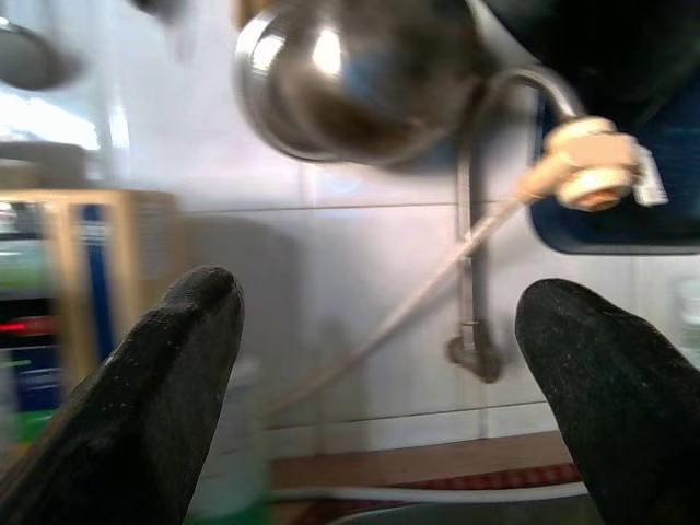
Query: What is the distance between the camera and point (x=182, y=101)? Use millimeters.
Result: Approximately 442 mm
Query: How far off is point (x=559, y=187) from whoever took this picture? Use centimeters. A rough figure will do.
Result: Approximately 31 cm
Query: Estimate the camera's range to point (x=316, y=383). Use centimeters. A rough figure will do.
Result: Approximately 48 cm
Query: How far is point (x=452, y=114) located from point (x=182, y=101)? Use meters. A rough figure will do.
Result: Approximately 0.27 m
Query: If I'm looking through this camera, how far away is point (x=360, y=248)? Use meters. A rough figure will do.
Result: Approximately 0.48 m
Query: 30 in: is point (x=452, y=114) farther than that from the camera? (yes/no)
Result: No
